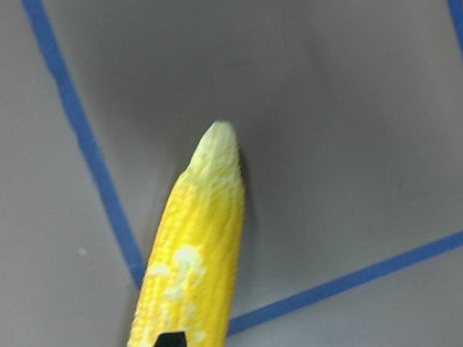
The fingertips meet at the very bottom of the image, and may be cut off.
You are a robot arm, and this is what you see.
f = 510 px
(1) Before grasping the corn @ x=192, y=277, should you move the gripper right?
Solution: nope
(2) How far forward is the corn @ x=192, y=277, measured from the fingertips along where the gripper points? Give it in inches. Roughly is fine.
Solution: 4 in in the pointing direction.
